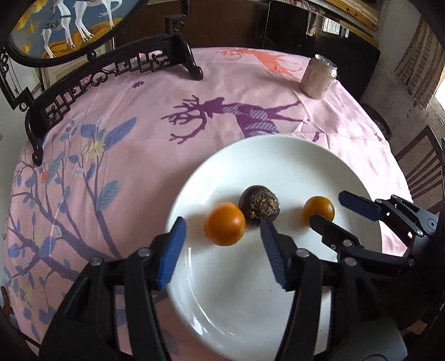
### If you measured from the camera, would the orange at (224,226) or the drink can at (320,76) be closer?
orange

### How far does the dark wrinkled fruit at (260,206) sit from pixel (220,258)? Give it in centimeters.
6.3

### I need to know: is the dark wrinkled fruit at (260,206) over 7 cm from the camera?
Yep.

### Check the photo: how much farther is the black carved stand at (111,71) than the white plate at (292,167)? Give it in centimeters.
3.7

### How far is pixel (81,147) from me, looking through this camera? Give it in centimeters.
20.1

### How far does the camera sit from pixel (150,47)? Give it in centimeters.
24.2

